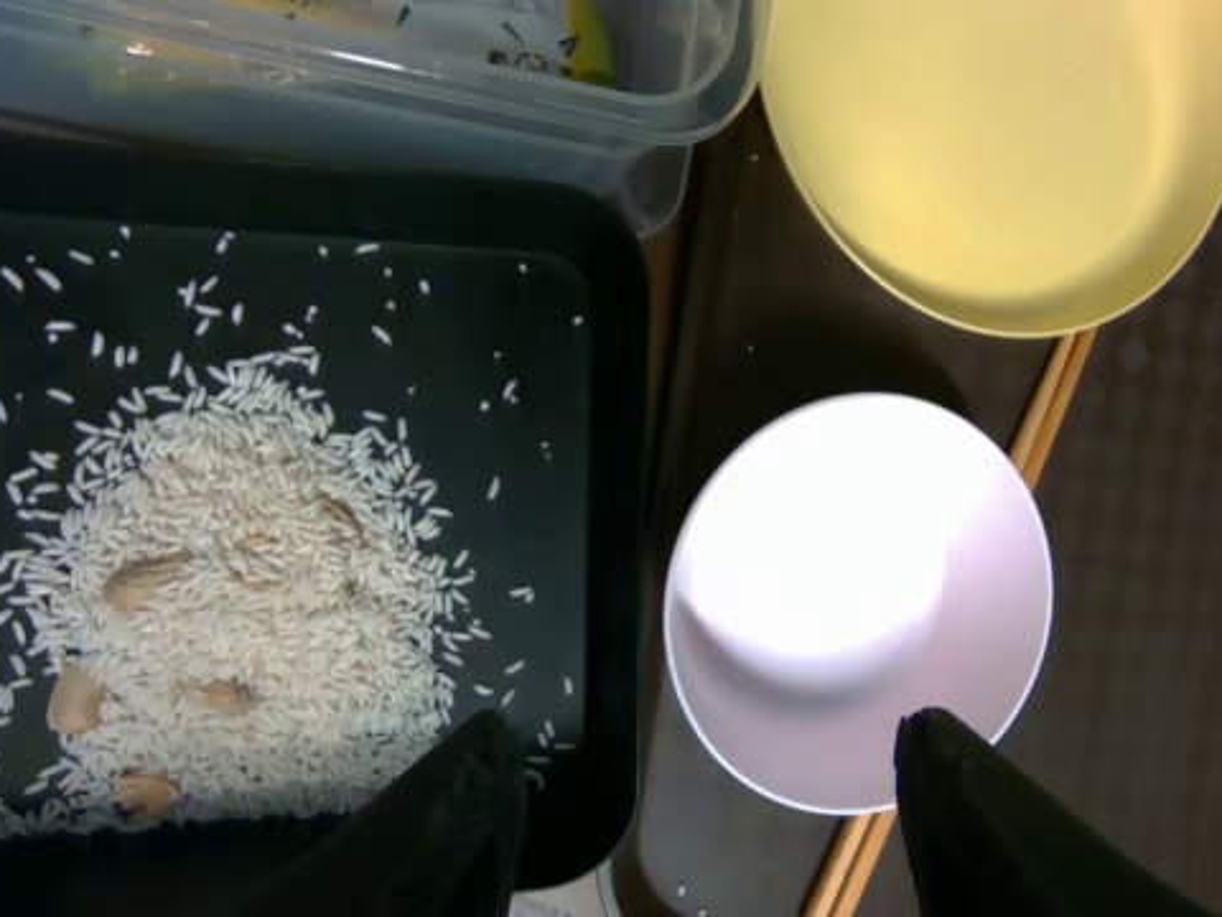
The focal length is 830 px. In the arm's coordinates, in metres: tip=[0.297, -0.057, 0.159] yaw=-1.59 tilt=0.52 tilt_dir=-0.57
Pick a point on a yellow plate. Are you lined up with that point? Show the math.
Yellow plate: pixel (1006, 128)
Going straight down, the gripper lands at: (546, 558)
Error right in the picture ≈ 0.157 m
Error up in the picture ≈ 0.147 m
Picture right, in the arm's axes = (cos(yaw), sin(yaw)) = (cos(-1.59), sin(-1.59)) = (-0.019, -1.000)
Picture up, in the arm's axes = (-sin(yaw), cos(yaw)) = (1.000, -0.019)
Move = error right · picture right + error up · picture up = 0.157 · (-0.019, -1.000) + 0.147 · (1.000, -0.019) = (0.144, -0.160) m
Goal = tip + move = (0.297, -0.057) + (0.144, -0.160) = (0.441, -0.217) m
Distance to move = √(0.144² + (-0.160)²) = 0.215 m
Lined up (within 0.02 m)? 0.215 ≥ 0.02, so no
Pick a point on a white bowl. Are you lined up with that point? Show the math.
White bowl: pixel (859, 589)
Going straight down, the gripper lands at: (546, 558)
Error right in the picture ≈ 0.105 m
Error up in the picture ≈ -0.013 m
Picture right, in the arm's axes = (cos(yaw), sin(yaw)) = (cos(-1.59), sin(-1.59)) = (-0.019, -1.000)
Picture up, in the arm's axes = (-sin(yaw), cos(yaw)) = (1.000, -0.019)
Move = error right · picture right + error up · picture up = 0.105 · (-0.019, -1.000) + (-0.013) · (1.000, -0.019) = (-0.015, -0.105) m
Goal = tip + move = (0.297, -0.057) + (-0.015, -0.105) = (0.282, -0.162) m
Distance to move = √((-0.015)² + (-0.105)²) = 0.106 m
Lined up (within 0.02 m)? 0.106 ≥ 0.02, so no
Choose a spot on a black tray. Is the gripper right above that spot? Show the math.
Black tray: pixel (11, 194)
Going straight down, the gripper lands at: (546, 558)
Error right in the picture ≈ -0.134 m
Error up in the picture ≈ 0.095 m
Picture right, in the arm's axes = (cos(yaw), sin(yaw)) = (cos(-1.59), sin(-1.59)) = (-0.019, -1.000)
Picture up, in the arm's axes = (-sin(yaw), cos(yaw)) = (1.000, -0.019)
Move = error right · picture right + error up · picture up = -0.134 · (-0.019, -1.000) + 0.095 · (1.000, -0.019) = (0.098, 0.132) m
Goal = tip + move = (0.297, -0.057) + (0.098, 0.132) = (0.395, 0.075) m
Distance to move = √(0.098² + 0.132²) = 0.164 m
Lined up (within 0.02 m)? 0.164 ≥ 0.02, so no
